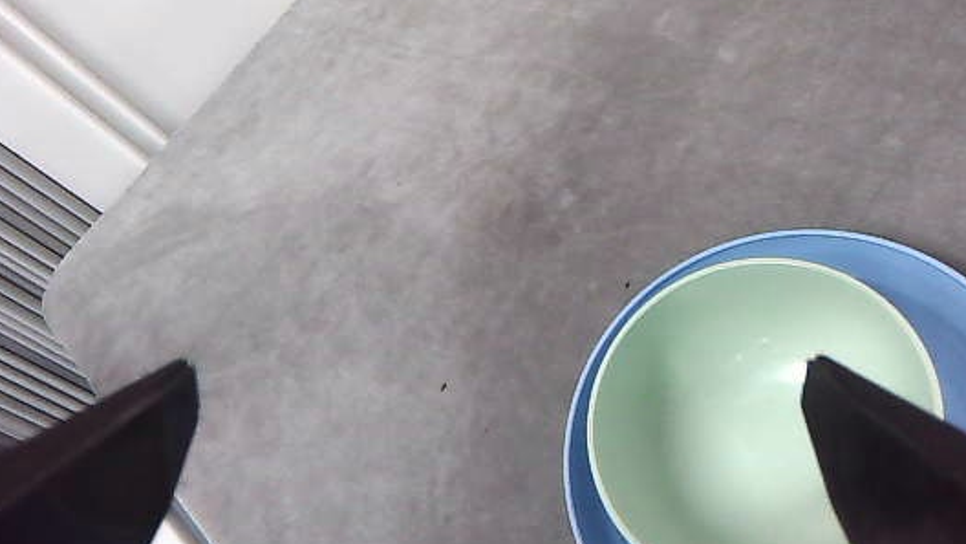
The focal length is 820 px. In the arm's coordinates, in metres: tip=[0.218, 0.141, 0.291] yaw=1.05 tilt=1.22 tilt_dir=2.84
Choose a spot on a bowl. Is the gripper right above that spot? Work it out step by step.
Bowl: at (751, 418)
Where the gripper would land: below the image
Gap right in the image: about -0.018 m
Gap up in the image: about 0.127 m
Image right, in the arm's axes = (cos(yaw), sin(yaw)) = (cos(1.05), sin(1.05)) = (0.498, 0.867)
Image up, in the arm's axes = (-sin(yaw), cos(yaw)) = (-0.867, 0.498)
Move = gap right * image right + gap up * image up = -0.018 * (0.498, 0.867) + 0.127 * (-0.867, 0.498) = (-0.119, 0.048) m
Target = tip + move = (0.218, 0.141) + (-0.119, 0.048) = (0.099, 0.189) m
Length of the move = sqrt((-0.119)^2 + 0.048^2) = 0.128 m
Lined up (within 0.02 m)? 0.128 >= 0.02, so no
